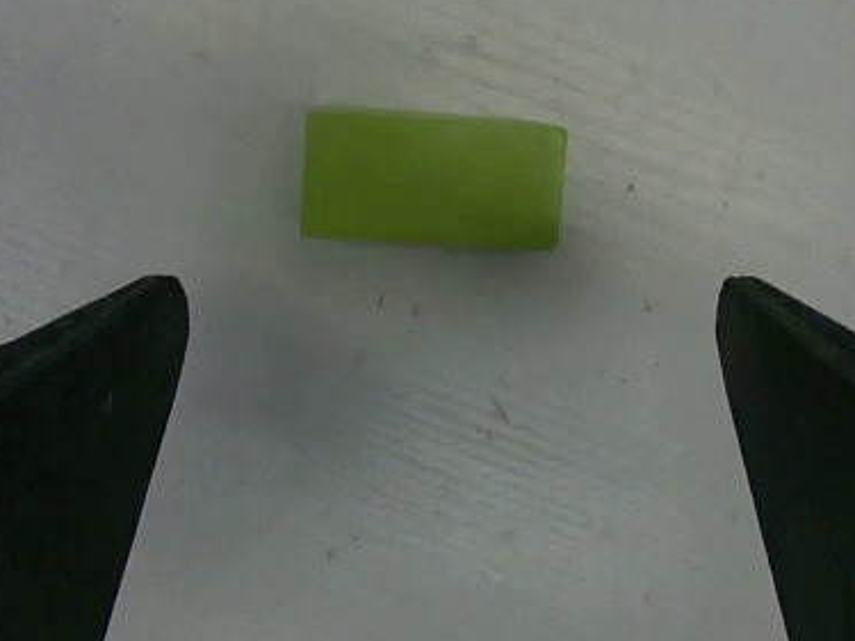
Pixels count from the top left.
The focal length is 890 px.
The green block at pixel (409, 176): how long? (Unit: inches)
2.0 in.
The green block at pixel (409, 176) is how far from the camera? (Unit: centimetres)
17.4 cm.
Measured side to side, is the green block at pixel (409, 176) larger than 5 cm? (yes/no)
No.
